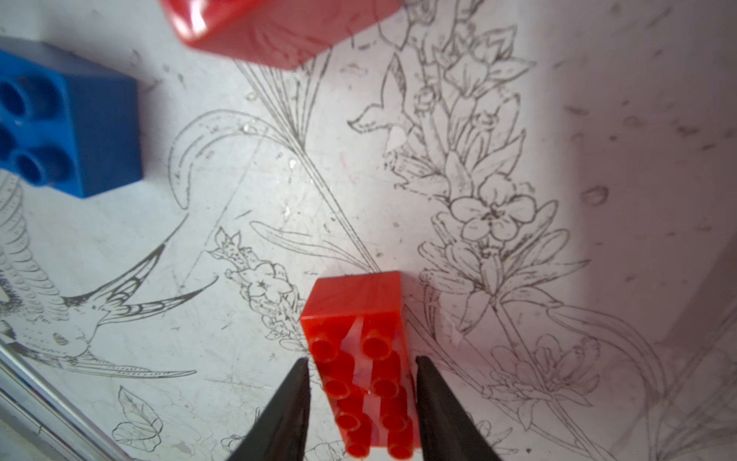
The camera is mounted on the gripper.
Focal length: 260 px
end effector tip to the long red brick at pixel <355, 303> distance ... 3 cm
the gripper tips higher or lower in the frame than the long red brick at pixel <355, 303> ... lower
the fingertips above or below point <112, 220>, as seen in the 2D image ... below
